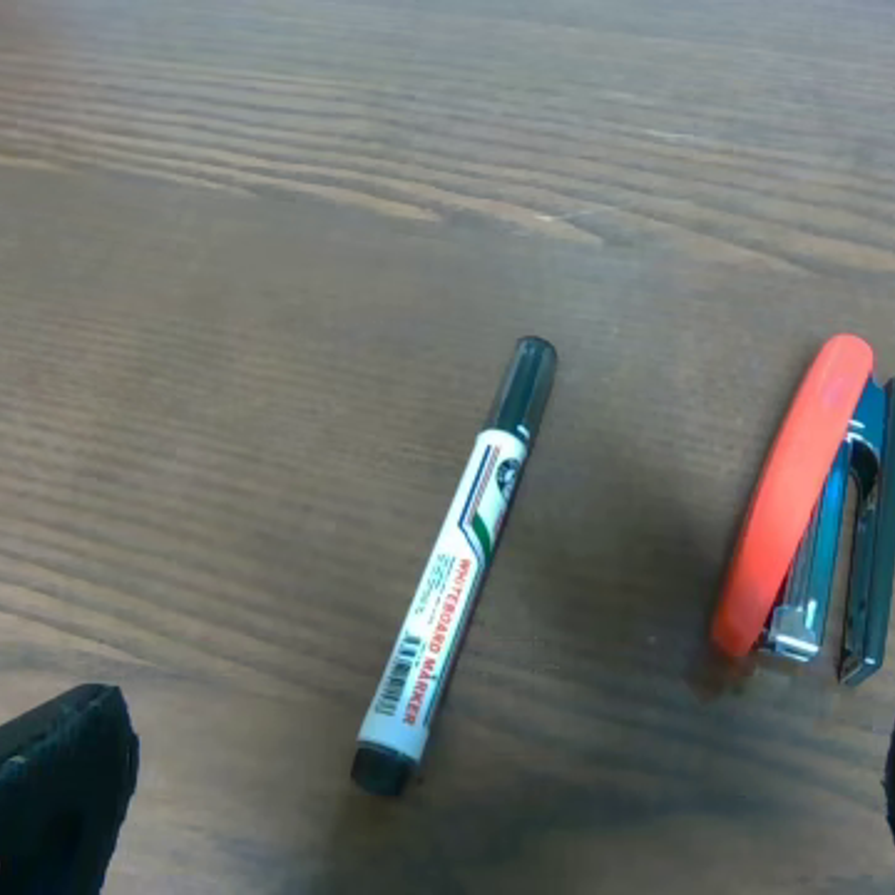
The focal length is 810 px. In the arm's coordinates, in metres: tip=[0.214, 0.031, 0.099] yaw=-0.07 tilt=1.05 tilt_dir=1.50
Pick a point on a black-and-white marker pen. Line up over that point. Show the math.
Black-and-white marker pen: pixel (391, 737)
Where the gripper would land: (499, 856)
Gap right in the image ≈ -0.026 m
Gap up in the image ≈ 0.023 m
Image right, in the arm's axes = (cos(yaw), sin(yaw)) = (cos(-0.07), sin(-0.07)) = (0.998, -0.070)
Image up, in the arm's axes = (-sin(yaw), cos(yaw)) = (0.070, 0.998)
Move = gap right × image right + gap up × image up = -0.026 × (0.998, -0.070) + 0.023 × (0.070, 0.998) = (-0.024, 0.025) m
Target = tip + move = (0.214, 0.031) + (-0.024, 0.025) = (0.190, 0.056) m
Length of the move = √((-0.024)² + 0.025²) = 0.035 m
Already lined up (within 0.02 m)? 0.035 ≥ 0.02, so no
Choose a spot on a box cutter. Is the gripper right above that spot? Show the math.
Box cutter: pixel (839, 446)
Where the gripper would land: (499, 856)
Gap right in the image ≈ 0.093 m
Gap up in the image ≈ 0.101 m
Image right, in the arm's axes = (cos(yaw), sin(yaw)) = (cos(-0.07), sin(-0.07)) = (0.998, -0.070)
Image up, in the arm's axes = (-sin(yaw), cos(yaw)) = (0.070, 0.998)
Move = gap right × image right + gap up × image up = 0.093 × (0.998, -0.070) + 0.101 × (0.070, 0.998) = (0.100, 0.094) m
Target = tip + move = (0.214, 0.031) + (0.100, 0.094) = (0.314, 0.125) m
Length of the move = √(0.100² + 0.094²) = 0.137 m
Lined up (within 0.02 m)? 0.137 ≥ 0.02, so no
